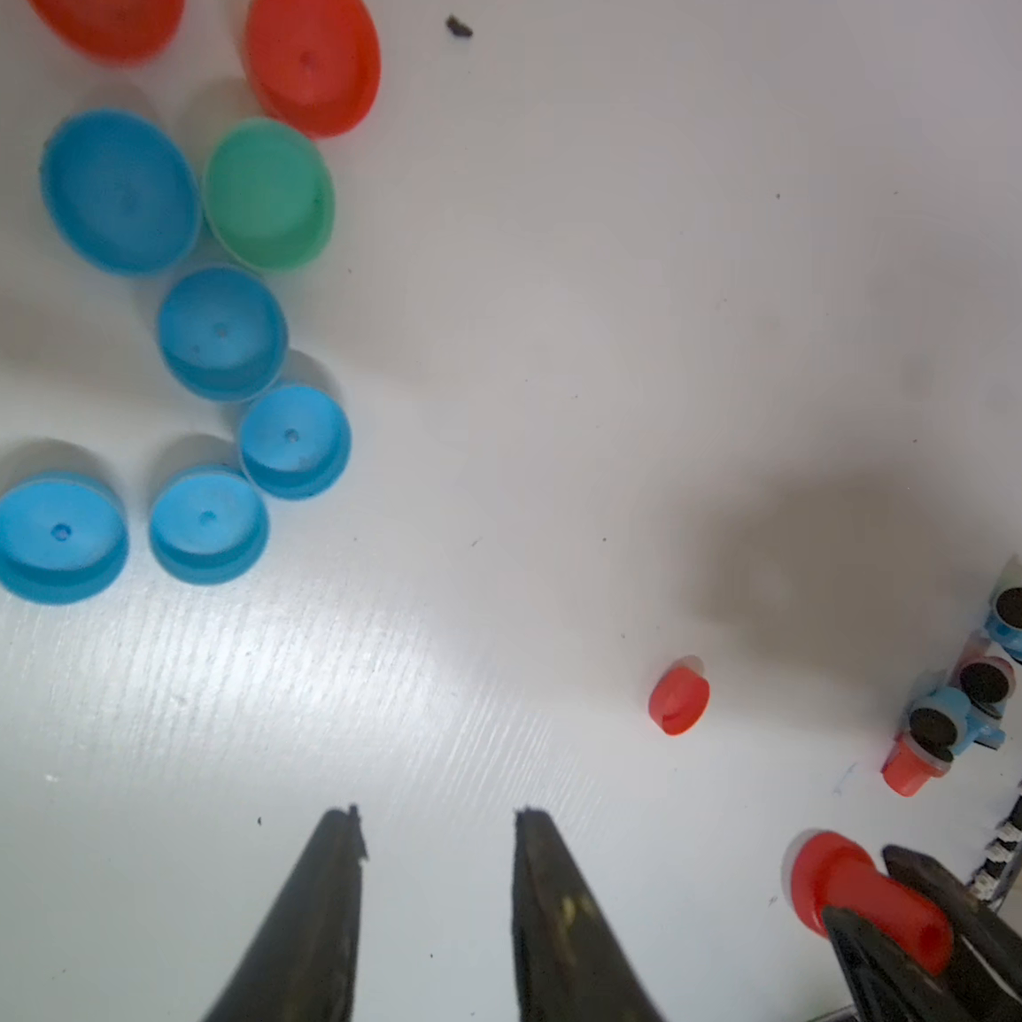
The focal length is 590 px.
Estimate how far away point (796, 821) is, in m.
0.34
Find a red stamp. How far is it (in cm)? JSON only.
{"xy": [871, 904], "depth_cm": 16.7}
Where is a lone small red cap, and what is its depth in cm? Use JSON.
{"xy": [677, 702], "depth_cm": 24.2}
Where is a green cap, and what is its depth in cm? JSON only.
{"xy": [268, 193], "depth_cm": 12.1}
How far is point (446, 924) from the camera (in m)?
0.23
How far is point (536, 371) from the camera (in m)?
0.17
